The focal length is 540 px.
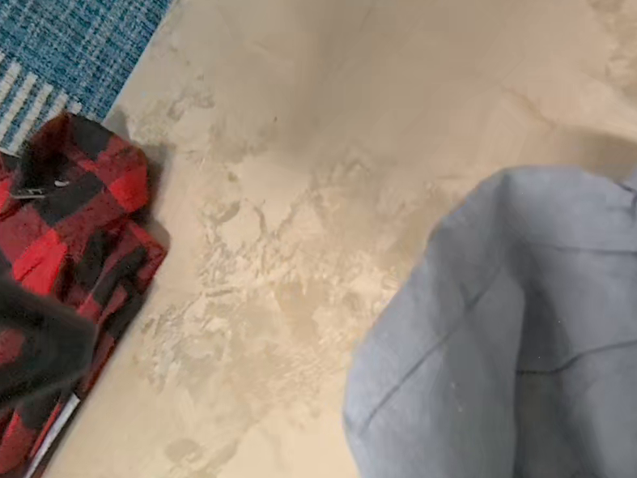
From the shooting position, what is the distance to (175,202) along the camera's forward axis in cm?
35.9

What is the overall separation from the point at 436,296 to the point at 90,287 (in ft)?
0.864

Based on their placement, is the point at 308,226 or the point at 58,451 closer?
the point at 308,226

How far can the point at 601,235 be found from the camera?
0.145m

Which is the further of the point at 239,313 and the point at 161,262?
the point at 161,262

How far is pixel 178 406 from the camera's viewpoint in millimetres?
277

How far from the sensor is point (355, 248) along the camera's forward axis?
9.28 inches

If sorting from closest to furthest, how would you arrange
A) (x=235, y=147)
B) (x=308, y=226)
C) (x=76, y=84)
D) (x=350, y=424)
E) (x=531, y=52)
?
(x=350, y=424)
(x=531, y=52)
(x=308, y=226)
(x=235, y=147)
(x=76, y=84)

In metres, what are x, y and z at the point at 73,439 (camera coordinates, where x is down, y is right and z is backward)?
(0.112, -0.142, -0.332)

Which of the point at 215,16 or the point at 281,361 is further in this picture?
the point at 215,16

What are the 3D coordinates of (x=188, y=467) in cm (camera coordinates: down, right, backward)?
(10.1, -5.9, -25.4)

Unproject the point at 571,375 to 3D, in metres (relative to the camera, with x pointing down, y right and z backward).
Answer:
(0.035, 0.070, -0.140)

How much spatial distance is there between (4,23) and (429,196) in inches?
17.96

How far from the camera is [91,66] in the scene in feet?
1.860

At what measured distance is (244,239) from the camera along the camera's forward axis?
29.3 cm

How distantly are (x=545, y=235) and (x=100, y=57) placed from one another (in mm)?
517

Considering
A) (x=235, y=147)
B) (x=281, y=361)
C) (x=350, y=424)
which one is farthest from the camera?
(x=235, y=147)

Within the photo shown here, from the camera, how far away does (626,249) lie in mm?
141

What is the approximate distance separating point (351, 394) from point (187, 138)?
0.941 ft

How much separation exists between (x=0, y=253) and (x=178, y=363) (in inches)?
6.11

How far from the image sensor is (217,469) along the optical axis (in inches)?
9.43

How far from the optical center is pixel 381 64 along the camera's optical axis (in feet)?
0.894

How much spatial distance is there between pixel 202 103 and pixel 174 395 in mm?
190
